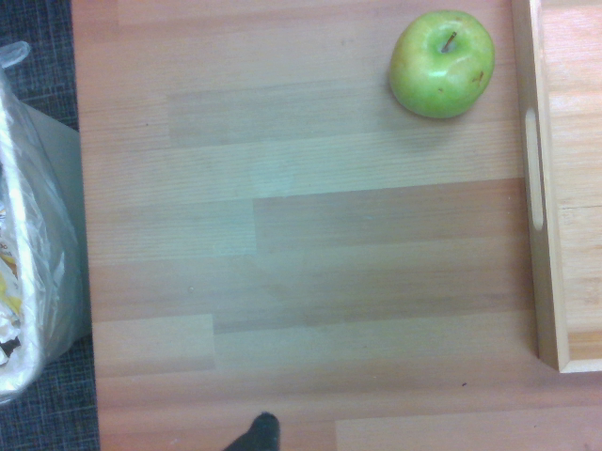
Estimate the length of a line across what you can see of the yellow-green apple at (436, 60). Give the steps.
True span ~ 6.7 cm
Opposite edges: (397, 41), (486, 85)
Span in the image = sqrt((486 - 397)**2 + (85 - 41)**2) = 99 px
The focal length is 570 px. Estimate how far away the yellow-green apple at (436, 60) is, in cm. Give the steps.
Distance from the camera = focal length * true span / span in the image = 570 * 6.7 / 99 = 38.6 cm
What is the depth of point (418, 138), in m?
0.43
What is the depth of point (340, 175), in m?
0.43
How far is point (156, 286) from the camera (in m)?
0.43
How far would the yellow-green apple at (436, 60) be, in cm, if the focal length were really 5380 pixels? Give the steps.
Distance from the camera = focal length * true span / span in the image = 5380 * 6.7 / 99 = 364.1 cm
